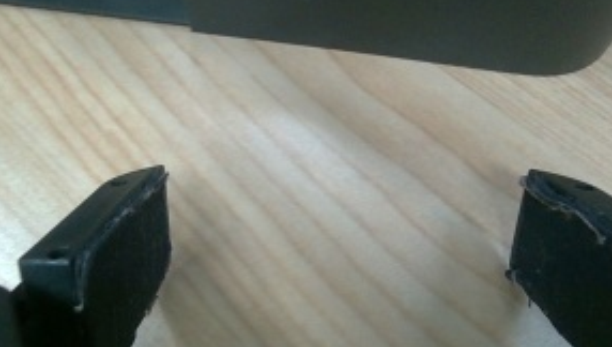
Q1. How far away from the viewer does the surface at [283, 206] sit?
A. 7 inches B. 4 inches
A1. B

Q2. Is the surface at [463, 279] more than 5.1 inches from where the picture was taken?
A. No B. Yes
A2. A

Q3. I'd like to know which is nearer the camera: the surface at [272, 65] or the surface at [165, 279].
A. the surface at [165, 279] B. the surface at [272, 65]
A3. A

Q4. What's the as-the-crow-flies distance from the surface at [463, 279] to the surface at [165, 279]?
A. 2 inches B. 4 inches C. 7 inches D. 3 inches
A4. D

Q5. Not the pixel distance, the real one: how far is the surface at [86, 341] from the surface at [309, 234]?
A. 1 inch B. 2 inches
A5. B

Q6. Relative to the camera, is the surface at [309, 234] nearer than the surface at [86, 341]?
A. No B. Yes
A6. A

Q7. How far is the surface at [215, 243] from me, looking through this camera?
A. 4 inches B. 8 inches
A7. A

